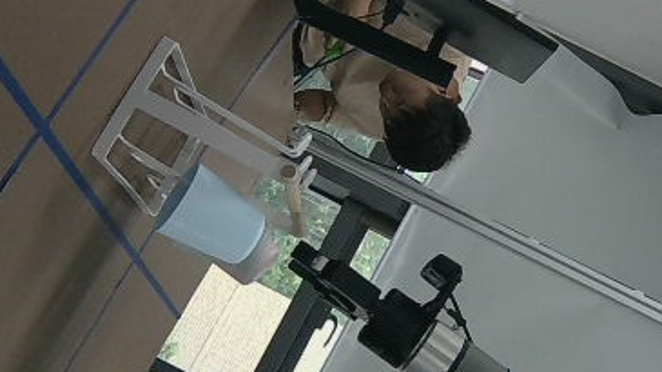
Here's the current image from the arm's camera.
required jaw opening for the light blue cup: 2.5 inches
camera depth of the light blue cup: 30.3 inches
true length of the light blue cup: 3.6 inches
